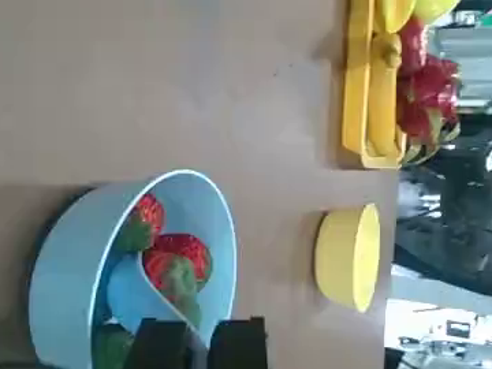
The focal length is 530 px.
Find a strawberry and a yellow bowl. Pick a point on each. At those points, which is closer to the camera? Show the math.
Strawberry: at (142, 226), depth ≈ 23.7 cm
Yellow bowl: at (349, 237), depth ≈ 53.8 cm
Depths: 23.7 < 53.8
Closer: strawberry
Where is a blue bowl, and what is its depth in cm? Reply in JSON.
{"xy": [73, 274], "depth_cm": 20.1}
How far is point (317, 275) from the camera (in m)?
0.559
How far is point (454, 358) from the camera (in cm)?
150.8
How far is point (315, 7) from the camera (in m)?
0.520
